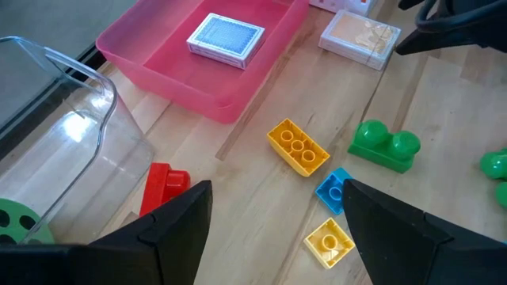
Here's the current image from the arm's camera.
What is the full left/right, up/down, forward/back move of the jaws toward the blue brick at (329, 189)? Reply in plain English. Move 6.3 cm to the right, 7.3 cm down and 12.7 cm forward.
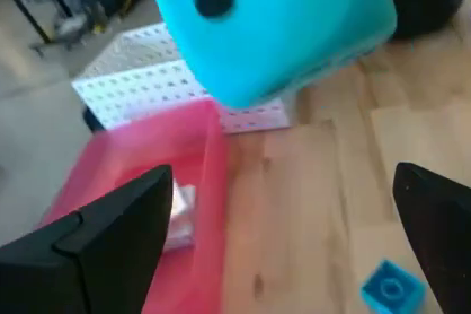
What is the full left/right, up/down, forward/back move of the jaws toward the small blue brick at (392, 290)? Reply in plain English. Move 8.9 cm to the right, 15.0 cm down and 10.3 cm forward.
